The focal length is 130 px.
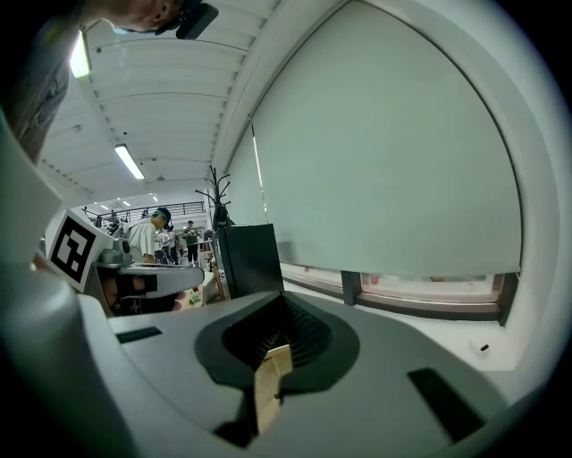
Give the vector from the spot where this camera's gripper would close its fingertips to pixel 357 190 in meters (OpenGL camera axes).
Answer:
(0.376, 0.237, -0.527)

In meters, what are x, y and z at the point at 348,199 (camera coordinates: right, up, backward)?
(0.338, 0.151, -0.687)

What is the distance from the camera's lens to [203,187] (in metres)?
3.55

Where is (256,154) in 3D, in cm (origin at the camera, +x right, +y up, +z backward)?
(-36.6, 89.4, -152.9)

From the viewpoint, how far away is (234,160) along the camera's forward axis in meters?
2.29

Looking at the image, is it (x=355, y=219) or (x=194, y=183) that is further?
(x=194, y=183)

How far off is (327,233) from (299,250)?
0.33 m

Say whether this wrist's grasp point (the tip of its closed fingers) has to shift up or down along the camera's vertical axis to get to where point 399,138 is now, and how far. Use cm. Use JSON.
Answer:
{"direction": "up", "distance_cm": 43.7}

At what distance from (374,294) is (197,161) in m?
3.80

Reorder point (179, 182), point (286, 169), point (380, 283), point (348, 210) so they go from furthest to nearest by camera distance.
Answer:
1. point (179, 182)
2. point (286, 169)
3. point (380, 283)
4. point (348, 210)

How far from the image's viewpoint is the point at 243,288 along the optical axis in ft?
2.62

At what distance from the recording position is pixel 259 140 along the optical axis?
140.9 cm

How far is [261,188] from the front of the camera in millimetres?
1501

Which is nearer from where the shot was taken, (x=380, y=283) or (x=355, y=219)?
(x=355, y=219)

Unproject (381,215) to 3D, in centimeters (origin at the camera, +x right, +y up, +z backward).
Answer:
(44.5, 5.5, -55.5)

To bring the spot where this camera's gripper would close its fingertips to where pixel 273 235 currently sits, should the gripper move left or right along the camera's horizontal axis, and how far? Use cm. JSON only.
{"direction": "left", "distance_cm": 8.6}

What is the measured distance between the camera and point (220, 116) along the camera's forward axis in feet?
5.48

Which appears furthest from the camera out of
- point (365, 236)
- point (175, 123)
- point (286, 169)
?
point (175, 123)

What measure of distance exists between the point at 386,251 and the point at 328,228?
1.189 ft

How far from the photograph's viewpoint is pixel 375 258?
1.951 ft

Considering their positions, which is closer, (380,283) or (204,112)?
(380,283)

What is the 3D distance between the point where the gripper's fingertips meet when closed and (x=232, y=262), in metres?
0.77

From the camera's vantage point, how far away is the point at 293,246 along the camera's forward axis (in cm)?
115.1

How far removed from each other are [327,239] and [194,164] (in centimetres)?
344.7

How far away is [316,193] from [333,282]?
0.79 meters

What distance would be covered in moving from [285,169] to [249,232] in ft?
2.02

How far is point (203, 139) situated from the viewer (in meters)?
2.07
